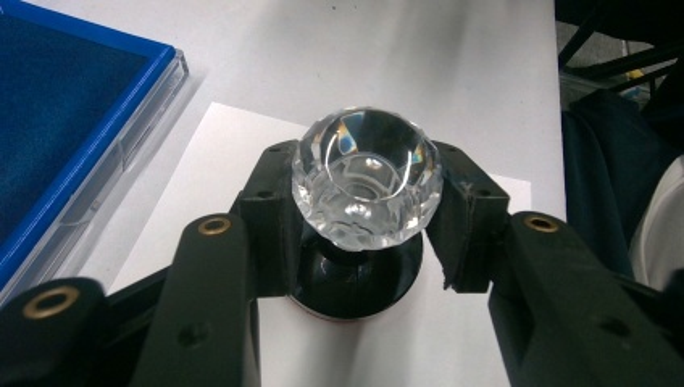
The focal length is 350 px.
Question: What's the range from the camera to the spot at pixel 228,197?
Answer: 140 mm.

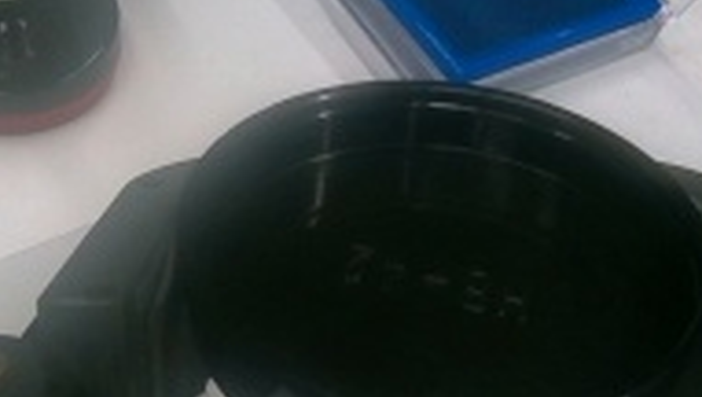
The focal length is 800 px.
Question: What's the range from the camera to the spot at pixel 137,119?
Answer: 199 mm.

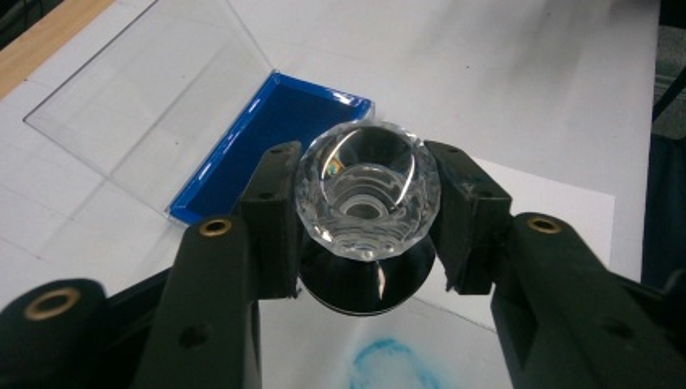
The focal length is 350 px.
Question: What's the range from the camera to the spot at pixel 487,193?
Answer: 80 mm.

